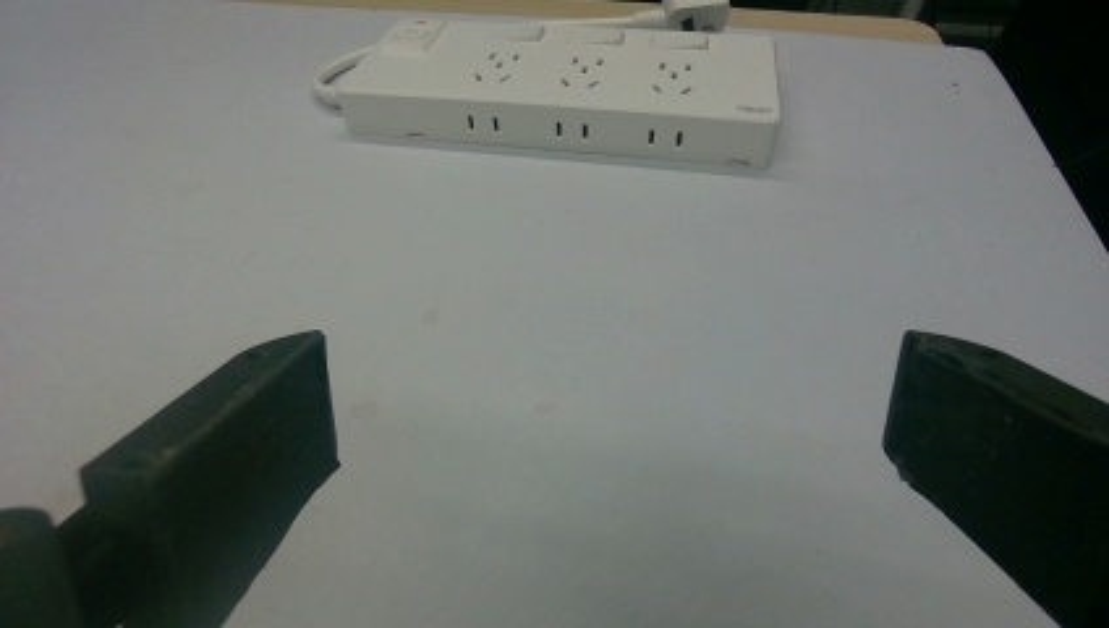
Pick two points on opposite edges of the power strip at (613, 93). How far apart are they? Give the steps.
True span ≈ 21.1 cm
Endpoints: (344, 79), (777, 102)
Span in the image = sqrt((777 - 344)^2 + (102 - 79)^2) = 434 px
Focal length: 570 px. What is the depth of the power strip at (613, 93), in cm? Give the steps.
Depth = focal length * true span / span in the image = 570 * 21.1 / 434 = 27.7 cm
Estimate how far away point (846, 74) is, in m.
0.320
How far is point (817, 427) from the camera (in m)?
0.173
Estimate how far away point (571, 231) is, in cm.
23.7
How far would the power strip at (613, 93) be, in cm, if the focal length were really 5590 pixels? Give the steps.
Depth = focal length * true span / span in the image = 5590 * 21.1 / 434 = 271.8 cm
